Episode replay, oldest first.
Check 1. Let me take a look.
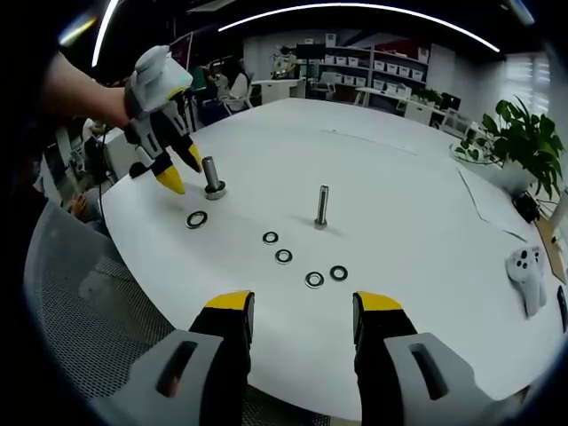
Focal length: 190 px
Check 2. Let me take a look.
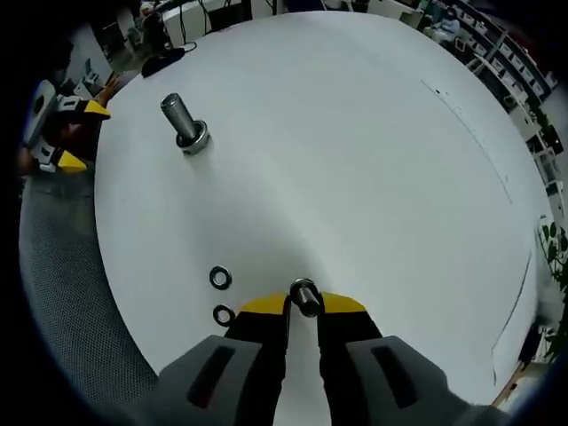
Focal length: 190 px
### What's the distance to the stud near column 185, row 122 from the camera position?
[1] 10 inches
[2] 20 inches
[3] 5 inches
3

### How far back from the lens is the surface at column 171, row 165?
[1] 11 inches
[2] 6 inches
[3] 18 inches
2

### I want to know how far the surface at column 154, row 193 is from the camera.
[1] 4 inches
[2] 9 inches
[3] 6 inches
3

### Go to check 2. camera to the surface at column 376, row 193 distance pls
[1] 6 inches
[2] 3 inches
1

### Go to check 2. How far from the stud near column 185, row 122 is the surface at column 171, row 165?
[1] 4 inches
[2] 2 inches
2

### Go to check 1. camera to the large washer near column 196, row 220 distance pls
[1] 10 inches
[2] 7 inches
1

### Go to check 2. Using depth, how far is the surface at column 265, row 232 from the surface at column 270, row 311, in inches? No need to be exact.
3 inches

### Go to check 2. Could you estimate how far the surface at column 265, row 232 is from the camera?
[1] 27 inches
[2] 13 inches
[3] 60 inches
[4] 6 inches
4

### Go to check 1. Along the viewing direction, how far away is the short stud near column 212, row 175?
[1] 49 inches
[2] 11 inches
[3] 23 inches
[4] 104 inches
2

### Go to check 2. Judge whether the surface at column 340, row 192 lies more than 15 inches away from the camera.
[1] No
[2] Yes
1

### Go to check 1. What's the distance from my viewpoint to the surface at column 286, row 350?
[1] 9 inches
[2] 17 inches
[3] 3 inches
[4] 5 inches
4

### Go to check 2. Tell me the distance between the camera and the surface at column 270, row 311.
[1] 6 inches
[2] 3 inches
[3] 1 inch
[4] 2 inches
2

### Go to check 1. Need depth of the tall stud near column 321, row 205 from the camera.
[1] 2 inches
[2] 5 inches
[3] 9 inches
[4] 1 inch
3

